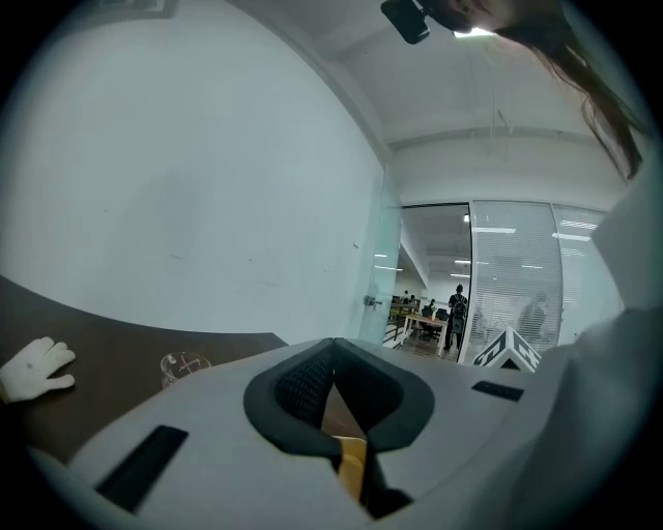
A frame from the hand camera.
closer to camera (pixel (261, 302) vs pixel (380, 259)): Pixel (261, 302)
pixel (453, 198) depth from viewpoint: 1.88 m
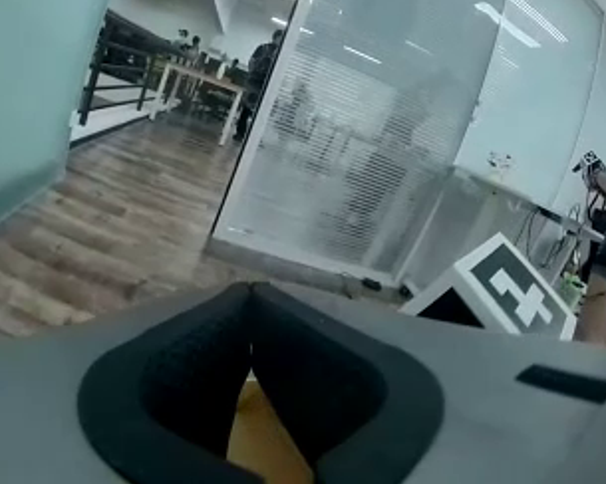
closer to camera (pixel (489, 96) vs pixel (404, 8)): Pixel (404, 8)
pixel (116, 227) depth from viewpoint: 1.36 m
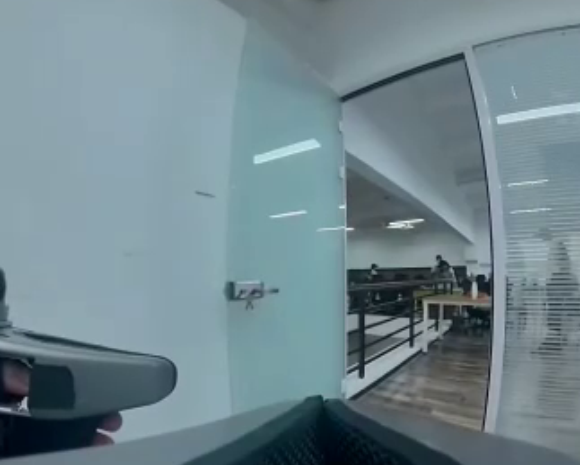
closer to camera (pixel (151, 139) vs pixel (266, 230)): Pixel (151, 139)
pixel (404, 52) depth from viewpoint: 1.81 m
